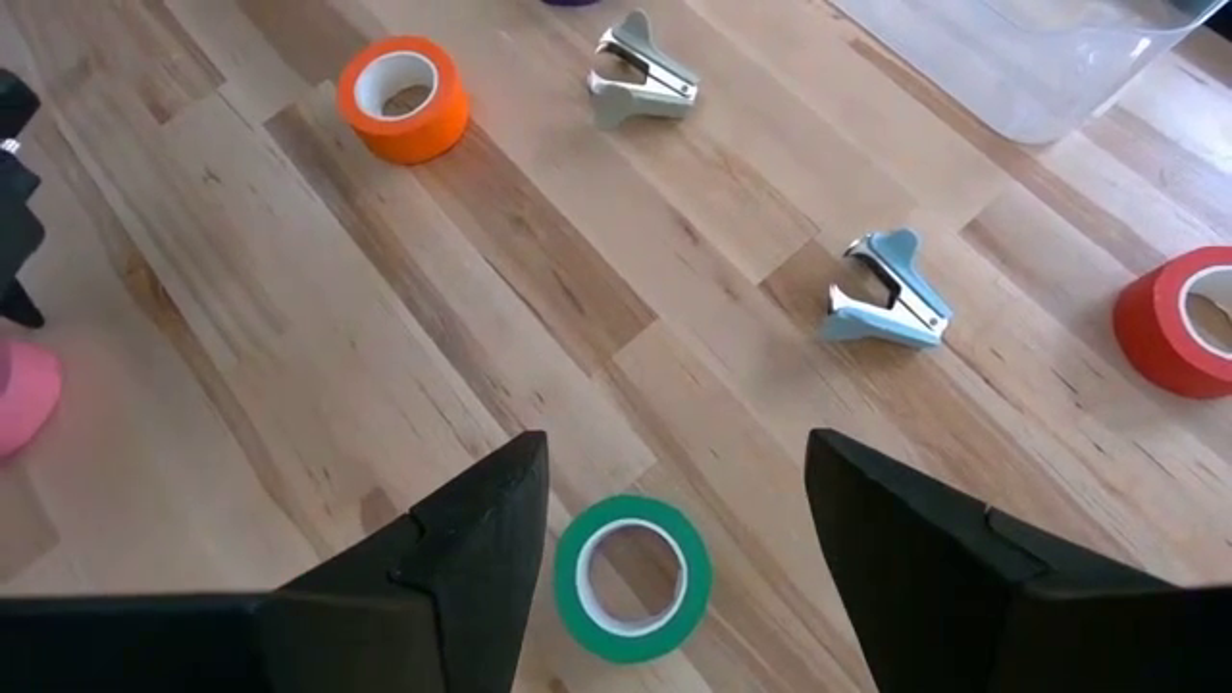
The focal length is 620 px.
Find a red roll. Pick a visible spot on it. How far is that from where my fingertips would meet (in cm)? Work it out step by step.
Where the fingertips would meet: pixel (689, 454), depth ~ 10.9 cm
Red roll: pixel (1179, 359), depth ~ 25.3 cm
Ahead = object depth - fingertip depth = 25.3 - 10.9 = 14.4 cm
Right of the fingertips ~ 21.5 cm
Down from the fingertips ~ -1.4 cm
Total distance = sqrt(ahead**2 + right**2 + down**2) = sqrt(14.4**2 + 21.5**2 + (-1.4)**2) = 25.9 cm
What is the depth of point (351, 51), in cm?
35.4
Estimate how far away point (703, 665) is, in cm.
24.7
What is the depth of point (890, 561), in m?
0.079
